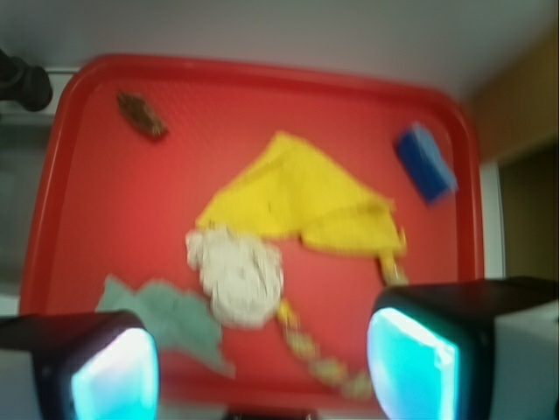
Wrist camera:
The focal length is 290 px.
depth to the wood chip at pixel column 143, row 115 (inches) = 10
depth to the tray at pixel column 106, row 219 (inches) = 10
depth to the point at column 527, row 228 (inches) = 10
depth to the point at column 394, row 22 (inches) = 9
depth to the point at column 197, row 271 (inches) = 10
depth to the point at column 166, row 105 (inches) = 11
